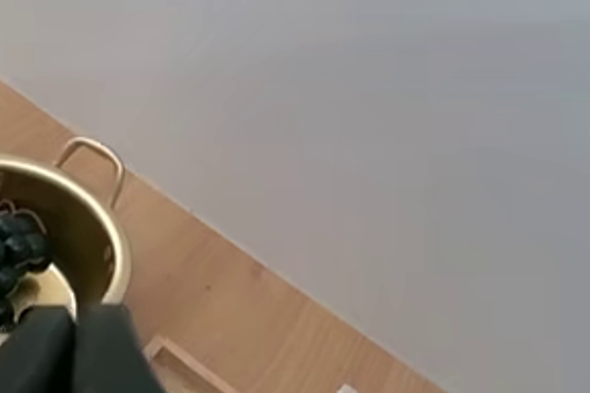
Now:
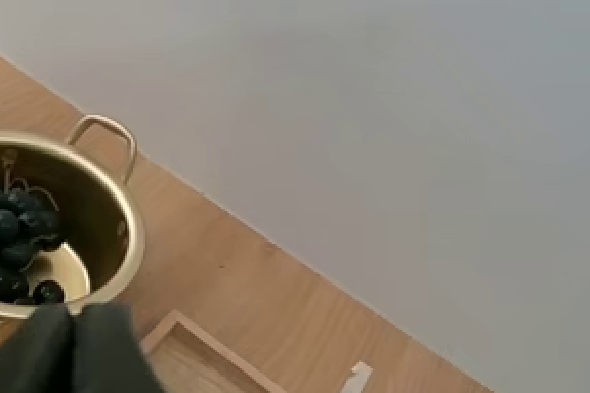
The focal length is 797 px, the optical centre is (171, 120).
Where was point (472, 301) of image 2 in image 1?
[457, 326]
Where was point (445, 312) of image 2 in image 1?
[430, 335]
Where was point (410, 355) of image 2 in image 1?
[396, 377]
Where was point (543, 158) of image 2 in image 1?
[528, 186]
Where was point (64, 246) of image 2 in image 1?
[51, 268]
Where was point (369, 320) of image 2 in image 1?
[355, 342]
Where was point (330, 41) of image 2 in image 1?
[317, 66]
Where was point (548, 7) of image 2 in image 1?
[533, 37]
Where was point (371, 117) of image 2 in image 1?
[358, 142]
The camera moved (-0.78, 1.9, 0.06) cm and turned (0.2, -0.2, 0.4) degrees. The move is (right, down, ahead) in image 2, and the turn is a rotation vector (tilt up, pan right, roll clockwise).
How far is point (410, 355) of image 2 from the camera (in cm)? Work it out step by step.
Match in image 1: (396, 377)
Lens distortion: small
Corrected for the turn = (396, 377) rotated by (-0.2, 0.2, -0.4) degrees = (401, 379)
Parallax in y = 379 - 355 = 24 px
Pixels from centre = 379 - 120 = 259 px
Depth = (focal length * move down - pixels from centre * move ahead) / parallax = (797 * 1.9 - 259 * 0.06) / 24 = (1514.3 - 15.54) / 24 = 1498.76 / 24 = 62.4 cm
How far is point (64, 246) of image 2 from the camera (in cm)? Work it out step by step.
Match in image 1: (51, 268)
Lens distortion: small
Corrected for the turn = (51, 268) rotated by (-0.2, 0.2, -0.4) degrees = (55, 272)
Parallax in y = 272 - 246 = 26 px
Pixels from centre = 272 - 120 = 152 px
Depth = (focal length * move down - pixels from centre * move ahead) / parallax = (797 * 1.9 - 152 * 0.06) / 26 = (1514.3 - 9.12) / 26 = 1505.18 / 26 = 57.9 cm
